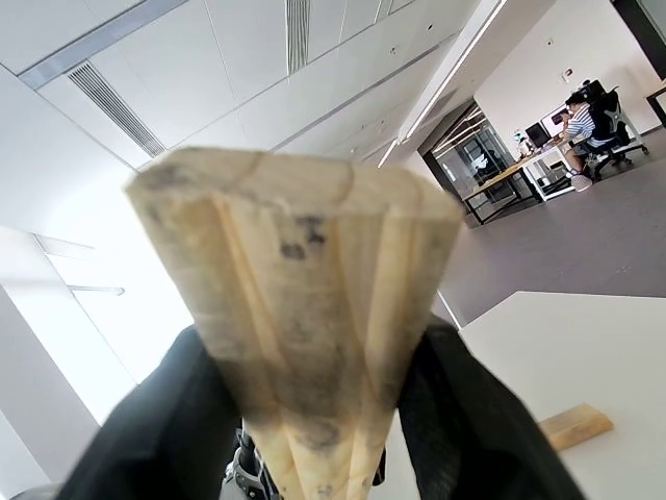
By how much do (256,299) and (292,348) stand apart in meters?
0.01

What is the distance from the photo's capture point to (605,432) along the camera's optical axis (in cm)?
35.6

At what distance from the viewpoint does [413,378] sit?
72 mm

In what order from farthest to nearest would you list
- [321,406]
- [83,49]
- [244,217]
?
[83,49]
[321,406]
[244,217]

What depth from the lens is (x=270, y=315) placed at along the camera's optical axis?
6.1 centimetres

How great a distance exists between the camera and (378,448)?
0.09 meters

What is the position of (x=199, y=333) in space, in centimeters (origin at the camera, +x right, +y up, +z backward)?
(-2.6, -1.1, -6.4)

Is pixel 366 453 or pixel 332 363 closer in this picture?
pixel 332 363

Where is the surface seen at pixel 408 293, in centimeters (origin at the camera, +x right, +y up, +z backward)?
(1.5, -0.3, -5.9)

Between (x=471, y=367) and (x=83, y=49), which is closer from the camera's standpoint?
(x=471, y=367)

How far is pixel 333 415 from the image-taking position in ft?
0.25

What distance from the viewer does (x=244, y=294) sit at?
59mm

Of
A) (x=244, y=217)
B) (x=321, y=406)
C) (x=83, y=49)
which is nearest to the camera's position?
(x=244, y=217)

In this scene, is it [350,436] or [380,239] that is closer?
[380,239]

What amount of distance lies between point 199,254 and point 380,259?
0.03 m

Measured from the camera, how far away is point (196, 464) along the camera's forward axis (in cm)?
6.2

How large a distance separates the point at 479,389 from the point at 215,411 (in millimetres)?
54

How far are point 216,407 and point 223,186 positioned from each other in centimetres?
4.6

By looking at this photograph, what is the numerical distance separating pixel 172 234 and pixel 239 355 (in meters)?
0.03

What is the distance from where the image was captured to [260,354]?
6.6 centimetres

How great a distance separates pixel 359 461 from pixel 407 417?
1.19 inches

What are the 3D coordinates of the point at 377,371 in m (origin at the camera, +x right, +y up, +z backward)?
(0.011, -0.021, -0.069)

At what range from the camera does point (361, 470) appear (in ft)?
0.33
